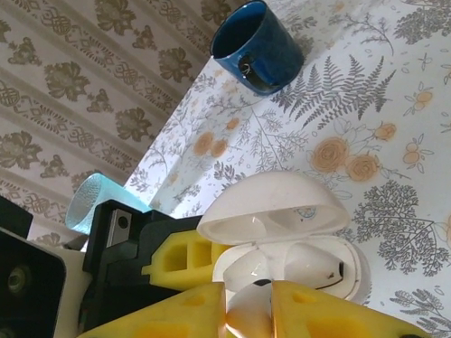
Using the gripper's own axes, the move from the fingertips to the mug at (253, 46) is 0.011 m to the right, 0.024 m up and 0.343 m forward.
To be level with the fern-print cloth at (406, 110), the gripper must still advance 0.239 m.
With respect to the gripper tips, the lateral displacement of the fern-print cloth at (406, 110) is 0.147 m to the right.
